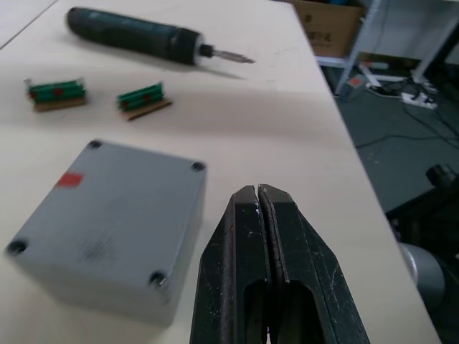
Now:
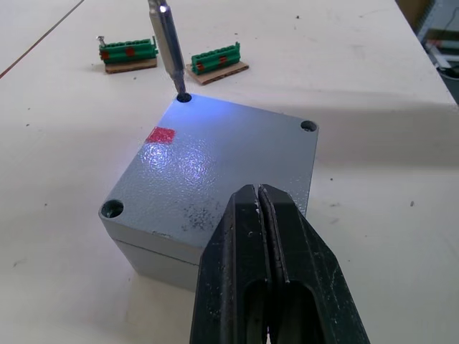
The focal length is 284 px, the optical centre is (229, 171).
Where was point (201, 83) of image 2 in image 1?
[127, 119]
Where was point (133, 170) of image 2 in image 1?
[40, 211]
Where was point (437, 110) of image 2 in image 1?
[333, 135]
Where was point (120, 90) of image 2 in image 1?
[48, 128]
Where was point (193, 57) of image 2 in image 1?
[118, 97]
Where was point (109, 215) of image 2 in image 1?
[15, 253]
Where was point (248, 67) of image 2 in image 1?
[172, 102]
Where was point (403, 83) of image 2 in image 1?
[307, 113]
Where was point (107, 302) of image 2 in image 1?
[23, 329]
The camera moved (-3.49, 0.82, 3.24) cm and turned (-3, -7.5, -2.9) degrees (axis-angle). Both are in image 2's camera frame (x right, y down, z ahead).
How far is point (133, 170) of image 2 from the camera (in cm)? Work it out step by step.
In image 1: (40, 211)
Lens distortion: small
Without the rotation = (40, 211) rotated by (3, 7.5, 2.9) degrees = (89, 186)
Disparity in x = 89 − 133 = -44 px
Pixels from centre = 89 − 229 = -140 px
Depth = (focal length × move right − pixels from centre × move ahead) / disparity = (284 × (-3.49) − (-140) × 3.24) / (-44) = (-991.16 − (-453.6)) / (-44) = -537.56 / (-44) = 12.2 cm
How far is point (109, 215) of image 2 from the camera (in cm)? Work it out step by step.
In image 1: (15, 253)
Lens distortion: small
Without the rotation = (15, 253) rotated by (3, 7.5, 2.9) degrees = (67, 222)
Disparity in x = 67 − 109 = -42 px
Pixels from centre = 67 − 229 = -162 px
Depth = (focal length × move right − pixels from centre × move ahead) / disparity = (284 × (-3.49) − (-162) × 3.24) / (-42) = (-991.16 − (-524.88)) / (-42) = -466.28 / (-42) = 11.1 cm
